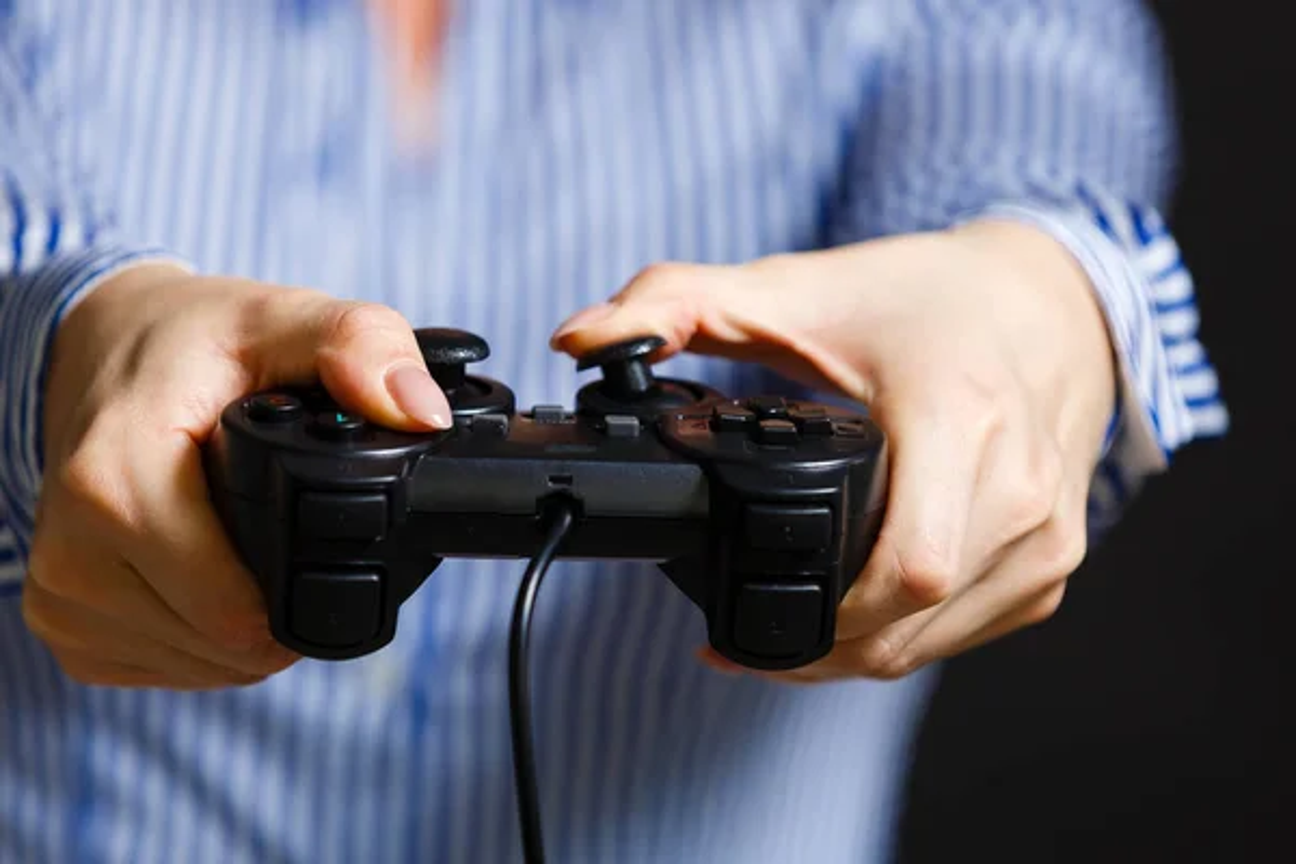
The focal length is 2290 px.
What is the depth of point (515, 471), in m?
0.508
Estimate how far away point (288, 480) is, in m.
0.491
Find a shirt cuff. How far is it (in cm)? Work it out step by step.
Position in the image: (1139, 327)
Endpoints: (1089, 201), (1184, 443)
Size in pixels = √((1184 - 1089)² + (443 - 201)²) = 260 px
Real size ≈ 7.4 cm
Depth = focal length · real size / size in pixels = 2290 · 7.4 / 260 = 65.2 cm
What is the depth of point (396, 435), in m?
0.512
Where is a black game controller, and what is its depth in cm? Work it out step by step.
Position in the image: (500, 467)
Endpoints: (214, 493), (882, 506)
Size in pixels = √((882 - 214)² + (506 - 493)²) = 668 px
Real size ≈ 14.8 cm
Depth = focal length · real size / size in pixels = 2290 · 14.8 / 668 = 50.7 cm
